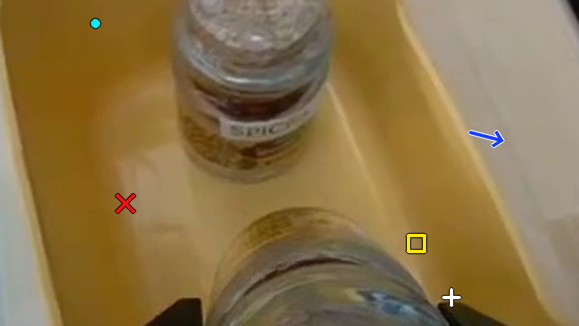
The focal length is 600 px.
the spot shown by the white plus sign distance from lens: 16.9 cm
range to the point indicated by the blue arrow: 20.6 cm
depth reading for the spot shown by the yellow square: 17.8 cm
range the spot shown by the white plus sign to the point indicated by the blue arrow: 6.3 cm
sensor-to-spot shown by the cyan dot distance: 16.6 cm
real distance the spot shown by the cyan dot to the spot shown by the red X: 5.1 cm
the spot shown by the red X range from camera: 17.5 cm
